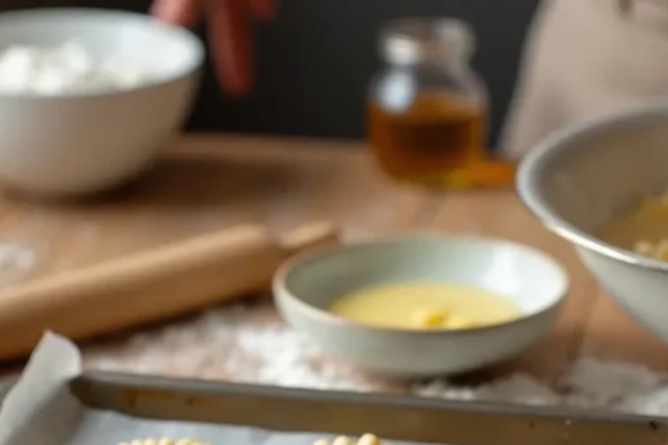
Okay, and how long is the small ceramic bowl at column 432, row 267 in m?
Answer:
0.15
